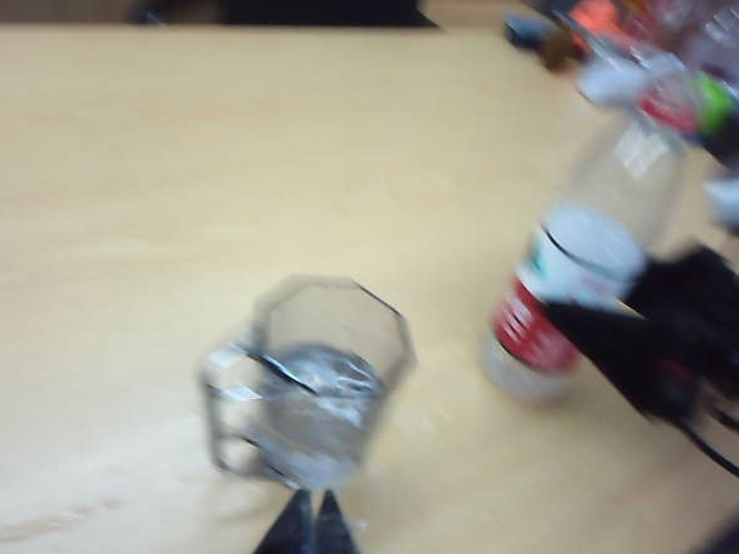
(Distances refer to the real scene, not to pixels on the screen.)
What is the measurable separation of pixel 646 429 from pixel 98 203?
47.3 centimetres

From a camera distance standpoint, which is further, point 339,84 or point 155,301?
point 339,84

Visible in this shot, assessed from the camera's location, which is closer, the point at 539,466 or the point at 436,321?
the point at 539,466

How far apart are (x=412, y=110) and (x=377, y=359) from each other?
1.742ft

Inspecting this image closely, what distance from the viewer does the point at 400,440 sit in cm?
37.5

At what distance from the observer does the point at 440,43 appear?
1007mm

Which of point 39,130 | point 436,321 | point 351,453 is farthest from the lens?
point 39,130

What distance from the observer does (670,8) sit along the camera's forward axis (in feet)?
3.400

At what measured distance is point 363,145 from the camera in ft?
2.193

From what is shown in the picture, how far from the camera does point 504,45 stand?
1086 mm

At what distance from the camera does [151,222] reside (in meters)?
0.481

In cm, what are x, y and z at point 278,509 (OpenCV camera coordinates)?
(-5.1, 13.2, 32.3)

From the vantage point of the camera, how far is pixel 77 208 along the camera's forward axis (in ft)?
1.551

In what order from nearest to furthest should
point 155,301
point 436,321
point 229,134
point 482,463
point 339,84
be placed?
point 482,463 < point 155,301 < point 436,321 < point 229,134 < point 339,84

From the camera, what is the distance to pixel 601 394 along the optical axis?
0.448 meters

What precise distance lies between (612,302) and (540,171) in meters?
0.394

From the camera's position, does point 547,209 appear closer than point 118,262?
No

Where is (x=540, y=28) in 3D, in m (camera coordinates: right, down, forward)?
(0.328, -0.477, 1.107)

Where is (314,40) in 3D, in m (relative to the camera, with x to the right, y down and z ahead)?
(-0.084, -0.359, 0.877)

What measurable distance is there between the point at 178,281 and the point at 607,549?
34.6 cm

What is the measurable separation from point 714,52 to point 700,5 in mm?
84

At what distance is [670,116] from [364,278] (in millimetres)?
260

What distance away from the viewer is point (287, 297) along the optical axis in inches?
12.19
